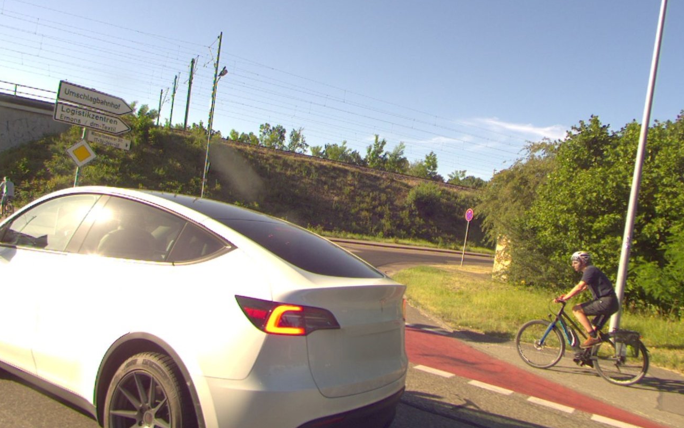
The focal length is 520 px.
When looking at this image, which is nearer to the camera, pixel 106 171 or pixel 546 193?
pixel 546 193

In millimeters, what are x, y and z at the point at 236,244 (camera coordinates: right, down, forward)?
(-605, 172, 3014)

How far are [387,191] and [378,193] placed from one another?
1640 mm

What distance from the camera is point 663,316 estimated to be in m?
13.6

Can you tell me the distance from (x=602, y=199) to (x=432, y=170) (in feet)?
172

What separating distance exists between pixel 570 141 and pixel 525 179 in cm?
177

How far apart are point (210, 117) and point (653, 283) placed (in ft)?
122

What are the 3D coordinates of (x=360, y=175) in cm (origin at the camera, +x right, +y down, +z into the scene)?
(176, -347, 4989)

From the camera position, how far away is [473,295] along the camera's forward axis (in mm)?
15600

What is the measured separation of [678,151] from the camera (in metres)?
13.4

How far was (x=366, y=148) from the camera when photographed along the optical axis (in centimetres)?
6328

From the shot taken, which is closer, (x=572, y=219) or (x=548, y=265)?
(x=572, y=219)

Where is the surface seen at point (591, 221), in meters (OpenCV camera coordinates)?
(6.77, 0.22, 14.13)

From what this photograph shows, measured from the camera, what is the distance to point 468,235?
48336 mm

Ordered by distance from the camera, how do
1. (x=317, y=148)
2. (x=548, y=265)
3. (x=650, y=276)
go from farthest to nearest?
(x=317, y=148), (x=548, y=265), (x=650, y=276)

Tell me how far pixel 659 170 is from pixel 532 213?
4.01 meters

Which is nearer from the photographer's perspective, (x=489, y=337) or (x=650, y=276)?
(x=489, y=337)

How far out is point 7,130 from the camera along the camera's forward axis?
3771 cm

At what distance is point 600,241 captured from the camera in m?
13.9

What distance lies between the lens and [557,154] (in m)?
16.5

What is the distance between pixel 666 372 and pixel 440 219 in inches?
1602

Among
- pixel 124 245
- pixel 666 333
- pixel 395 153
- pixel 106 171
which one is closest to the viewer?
pixel 124 245

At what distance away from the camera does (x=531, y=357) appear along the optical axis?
776cm
